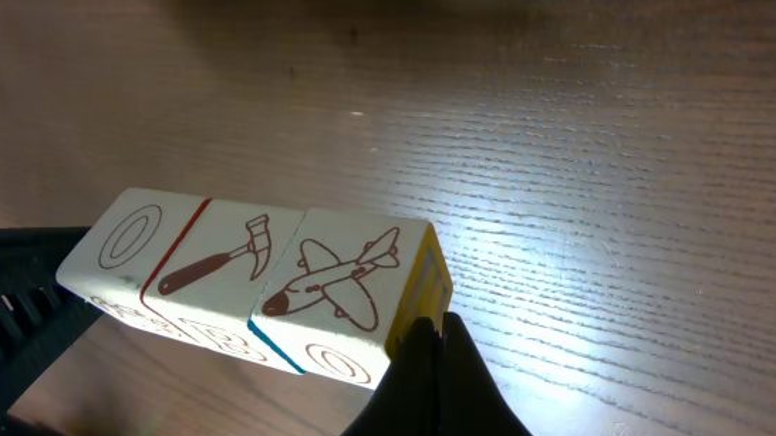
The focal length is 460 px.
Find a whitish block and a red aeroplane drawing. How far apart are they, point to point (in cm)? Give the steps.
Whitish block: at (361, 279), depth ≈ 9.8 cm
Red aeroplane drawing: at (330, 283), depth ≈ 9.8 cm
Offset in the image plane ≈ 0.7 cm
Depth offset = 9.8 − 9.8 = 0.0 cm
Total distance = √(offset in the image plane² + depth offset²) = √(0.7² + 0.0²) = 0.7 cm
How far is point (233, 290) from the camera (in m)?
0.103
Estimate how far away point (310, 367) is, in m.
0.110
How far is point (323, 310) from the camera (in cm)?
9.4
